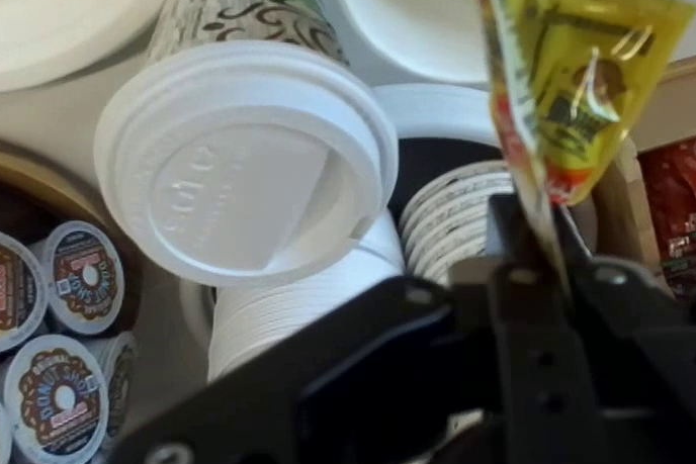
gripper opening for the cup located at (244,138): 7.9 centimetres.
